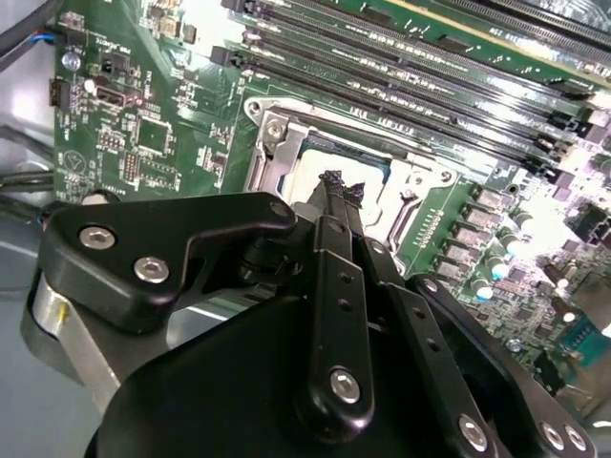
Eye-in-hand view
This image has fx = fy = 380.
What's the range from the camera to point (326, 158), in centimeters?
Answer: 17.2 cm
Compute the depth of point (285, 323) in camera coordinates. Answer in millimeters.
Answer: 80 mm
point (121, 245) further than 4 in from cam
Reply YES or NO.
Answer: NO
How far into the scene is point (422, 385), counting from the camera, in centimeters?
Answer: 7.2 cm
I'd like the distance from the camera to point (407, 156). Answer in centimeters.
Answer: 17.3 cm
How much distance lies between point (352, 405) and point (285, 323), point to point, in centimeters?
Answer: 2.5 cm
